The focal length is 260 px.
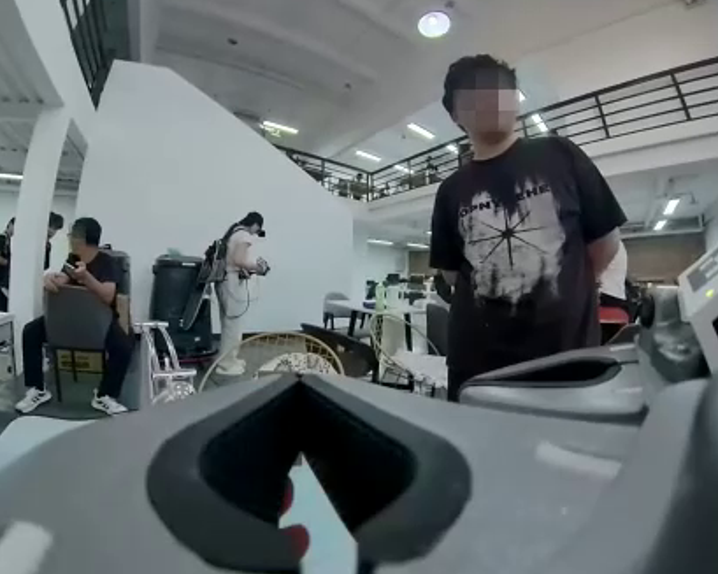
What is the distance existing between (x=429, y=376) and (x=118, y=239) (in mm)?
3104

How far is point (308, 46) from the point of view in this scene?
4.118m

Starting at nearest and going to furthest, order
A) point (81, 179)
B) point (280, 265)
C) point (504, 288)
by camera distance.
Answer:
point (504, 288) → point (81, 179) → point (280, 265)

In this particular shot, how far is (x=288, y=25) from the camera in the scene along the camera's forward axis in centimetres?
352.1

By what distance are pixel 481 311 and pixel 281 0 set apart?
576.0cm

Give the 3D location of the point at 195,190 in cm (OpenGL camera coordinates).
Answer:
(-190.4, 112.1, -258.8)

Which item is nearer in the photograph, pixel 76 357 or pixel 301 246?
pixel 76 357

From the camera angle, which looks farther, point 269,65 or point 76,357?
point 269,65

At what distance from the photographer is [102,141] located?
1.793 metres

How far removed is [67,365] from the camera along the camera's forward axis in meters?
1.226

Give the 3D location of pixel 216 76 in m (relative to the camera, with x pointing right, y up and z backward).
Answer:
(-3.193, 5.035, -4.472)

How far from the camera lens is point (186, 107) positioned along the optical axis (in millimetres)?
2368

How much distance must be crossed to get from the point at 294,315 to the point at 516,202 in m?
3.312

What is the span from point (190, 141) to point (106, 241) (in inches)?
62.29

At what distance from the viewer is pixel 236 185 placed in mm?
2913

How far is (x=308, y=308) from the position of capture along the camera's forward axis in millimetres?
3747

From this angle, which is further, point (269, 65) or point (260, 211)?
point (269, 65)

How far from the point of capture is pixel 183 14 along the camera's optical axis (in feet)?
8.690

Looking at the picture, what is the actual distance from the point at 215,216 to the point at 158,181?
0.801 m

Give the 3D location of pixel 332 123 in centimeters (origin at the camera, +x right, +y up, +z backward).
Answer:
(-56.8, 449.8, -647.8)

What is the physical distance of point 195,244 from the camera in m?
2.650

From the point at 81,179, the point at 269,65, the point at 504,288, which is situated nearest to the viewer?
the point at 504,288

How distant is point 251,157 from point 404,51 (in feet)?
14.372
